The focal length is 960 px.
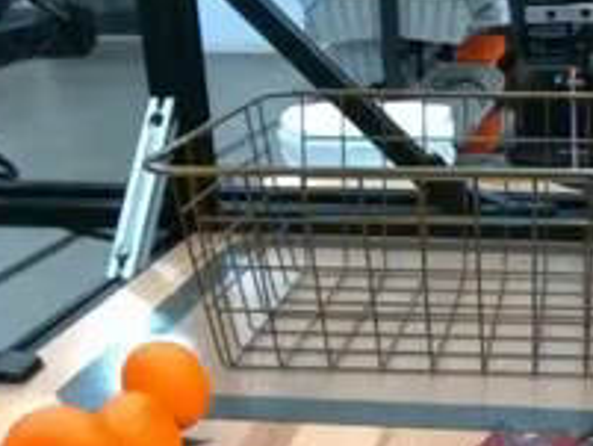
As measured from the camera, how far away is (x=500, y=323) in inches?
22.77

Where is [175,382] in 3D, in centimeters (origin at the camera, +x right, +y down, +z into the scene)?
(-5.3, 7.4, 45.7)

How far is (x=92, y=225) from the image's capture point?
2.762 feet

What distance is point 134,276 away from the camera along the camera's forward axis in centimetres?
72.2

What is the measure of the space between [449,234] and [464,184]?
0.138 ft

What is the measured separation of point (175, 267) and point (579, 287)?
29.6 centimetres

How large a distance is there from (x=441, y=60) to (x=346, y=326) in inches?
95.76

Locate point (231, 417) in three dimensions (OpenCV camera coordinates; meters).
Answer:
(-0.031, 0.099, 0.497)

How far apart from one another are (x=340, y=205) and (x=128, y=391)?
356 mm

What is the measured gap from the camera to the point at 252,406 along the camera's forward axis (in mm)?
509

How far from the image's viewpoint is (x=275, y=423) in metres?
0.488

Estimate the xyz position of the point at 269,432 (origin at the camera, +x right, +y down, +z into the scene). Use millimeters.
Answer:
(-12, 103, 478)

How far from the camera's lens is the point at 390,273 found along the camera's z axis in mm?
683

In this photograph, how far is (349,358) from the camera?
553 mm

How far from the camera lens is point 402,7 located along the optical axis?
105.50 inches

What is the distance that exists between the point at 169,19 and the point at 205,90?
59mm

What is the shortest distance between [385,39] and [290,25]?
6.582ft

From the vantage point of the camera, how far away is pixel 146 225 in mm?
745
